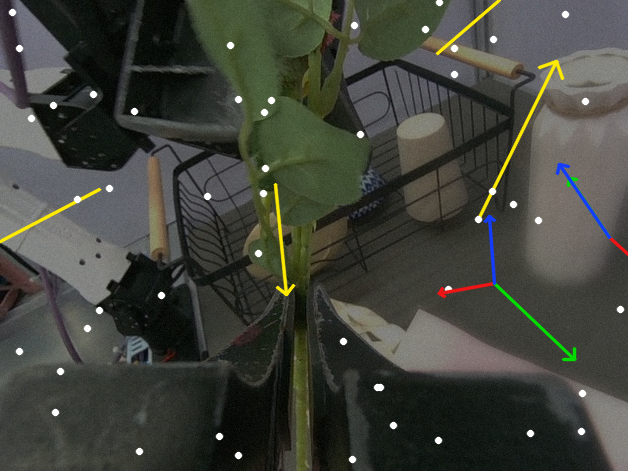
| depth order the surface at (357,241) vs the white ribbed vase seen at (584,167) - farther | the surface at (357,241) |
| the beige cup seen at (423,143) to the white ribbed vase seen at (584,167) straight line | 180 millimetres |
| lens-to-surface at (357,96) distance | 750 millimetres |
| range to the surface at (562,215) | 376 millimetres |
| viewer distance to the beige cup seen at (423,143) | 469 millimetres |
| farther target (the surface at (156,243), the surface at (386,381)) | the surface at (156,243) |
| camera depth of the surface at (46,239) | 429 millimetres |
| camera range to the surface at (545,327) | 415 millimetres |
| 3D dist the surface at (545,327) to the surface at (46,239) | 564 millimetres |
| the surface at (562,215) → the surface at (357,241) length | 271 millimetres |
